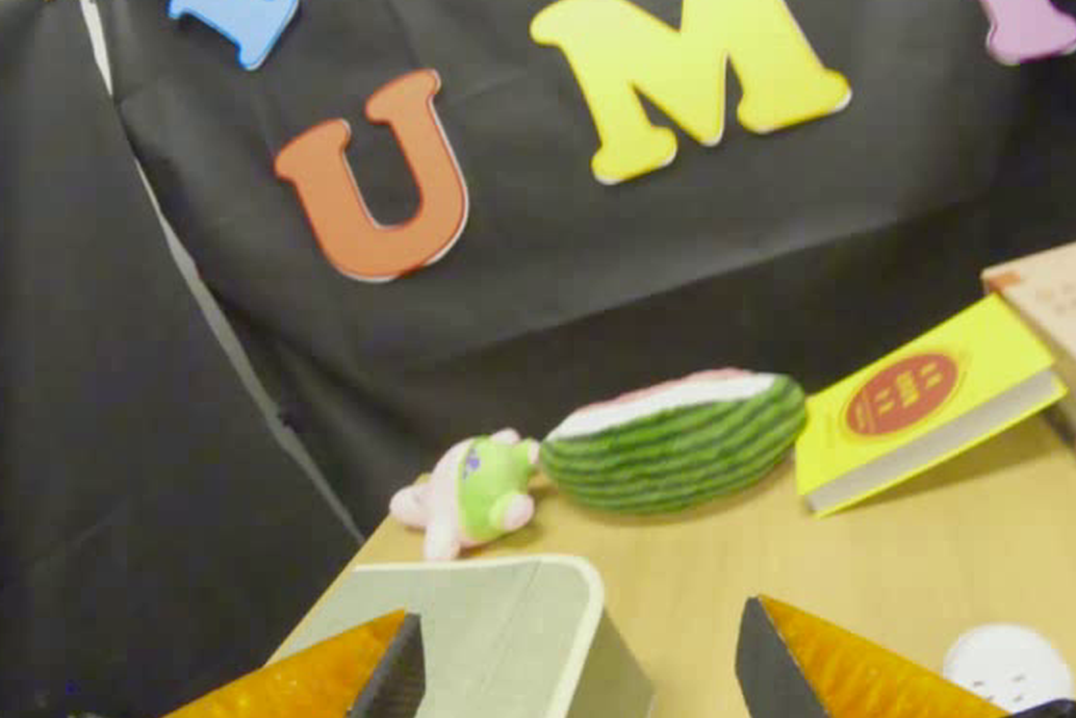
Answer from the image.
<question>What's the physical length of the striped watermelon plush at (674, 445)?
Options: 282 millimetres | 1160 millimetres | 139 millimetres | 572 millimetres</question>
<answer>282 millimetres</answer>
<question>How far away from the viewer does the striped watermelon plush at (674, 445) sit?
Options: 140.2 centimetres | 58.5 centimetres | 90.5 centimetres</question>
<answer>58.5 centimetres</answer>
